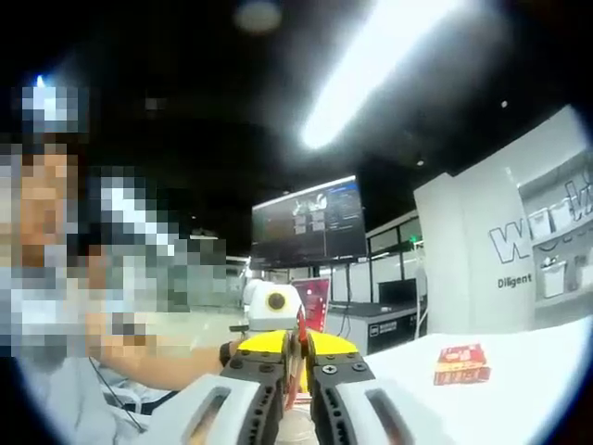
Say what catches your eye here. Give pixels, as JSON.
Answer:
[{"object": "red pouch", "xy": [299, 373]}, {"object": "red box", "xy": [461, 363]}]

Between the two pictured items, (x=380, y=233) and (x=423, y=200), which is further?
(x=380, y=233)

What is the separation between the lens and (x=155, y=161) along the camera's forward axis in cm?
216.7

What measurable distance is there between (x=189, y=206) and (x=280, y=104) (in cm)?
276.2

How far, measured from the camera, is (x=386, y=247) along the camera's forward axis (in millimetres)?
4239

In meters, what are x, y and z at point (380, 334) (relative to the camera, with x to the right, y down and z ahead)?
(1.032, 1.179, 2.087)

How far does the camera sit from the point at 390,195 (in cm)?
307.1

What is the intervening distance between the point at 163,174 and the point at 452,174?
444.5 centimetres

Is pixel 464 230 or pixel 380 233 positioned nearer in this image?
pixel 464 230

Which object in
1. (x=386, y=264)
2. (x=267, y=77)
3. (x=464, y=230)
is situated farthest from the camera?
(x=386, y=264)

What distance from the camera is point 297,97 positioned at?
154.0cm

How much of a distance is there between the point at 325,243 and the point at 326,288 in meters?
0.18

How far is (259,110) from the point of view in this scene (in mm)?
1691

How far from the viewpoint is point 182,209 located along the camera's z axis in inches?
138.76

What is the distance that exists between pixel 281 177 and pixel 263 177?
26.7 centimetres

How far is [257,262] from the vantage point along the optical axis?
3.259 ft

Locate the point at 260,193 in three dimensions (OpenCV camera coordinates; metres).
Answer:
(-0.613, -0.773, 3.179)

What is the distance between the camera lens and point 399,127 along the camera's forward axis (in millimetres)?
1718
